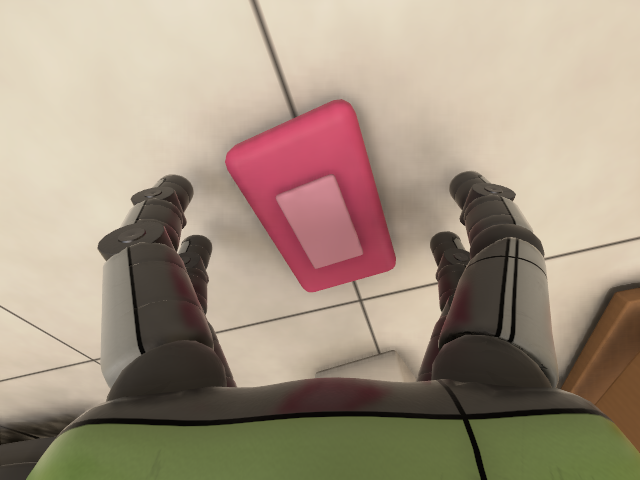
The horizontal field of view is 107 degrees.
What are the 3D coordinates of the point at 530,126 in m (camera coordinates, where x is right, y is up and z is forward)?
(0.113, 0.061, 0.128)

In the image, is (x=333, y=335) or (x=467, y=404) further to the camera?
(x=333, y=335)

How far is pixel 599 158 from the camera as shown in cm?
13.9

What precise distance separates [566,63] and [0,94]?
27.3 centimetres

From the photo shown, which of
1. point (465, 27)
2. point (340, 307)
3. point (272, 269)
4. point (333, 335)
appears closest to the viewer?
point (465, 27)

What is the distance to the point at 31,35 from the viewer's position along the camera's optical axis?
10.5 cm

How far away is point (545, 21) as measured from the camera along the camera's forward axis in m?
0.104

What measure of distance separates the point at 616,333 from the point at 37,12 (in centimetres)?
43.4

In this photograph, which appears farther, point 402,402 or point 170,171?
point 170,171

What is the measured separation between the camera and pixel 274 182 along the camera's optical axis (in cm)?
12.2

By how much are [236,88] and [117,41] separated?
0.052m

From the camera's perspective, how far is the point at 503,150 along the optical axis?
0.136 meters

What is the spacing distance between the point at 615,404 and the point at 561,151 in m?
0.264

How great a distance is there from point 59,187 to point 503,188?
0.241 meters

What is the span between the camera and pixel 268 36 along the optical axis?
106 mm

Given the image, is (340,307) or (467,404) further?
(340,307)

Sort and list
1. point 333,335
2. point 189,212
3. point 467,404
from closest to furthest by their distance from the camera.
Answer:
point 467,404 → point 189,212 → point 333,335

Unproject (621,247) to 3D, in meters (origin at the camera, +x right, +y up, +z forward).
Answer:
(0.224, -0.006, 0.177)

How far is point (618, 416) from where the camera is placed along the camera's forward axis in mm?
226

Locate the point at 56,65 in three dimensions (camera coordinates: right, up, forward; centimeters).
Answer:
(-12.2, 8.1, 11.1)

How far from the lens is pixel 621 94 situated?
12.0cm

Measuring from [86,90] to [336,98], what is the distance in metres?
0.122

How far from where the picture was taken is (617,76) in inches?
4.56
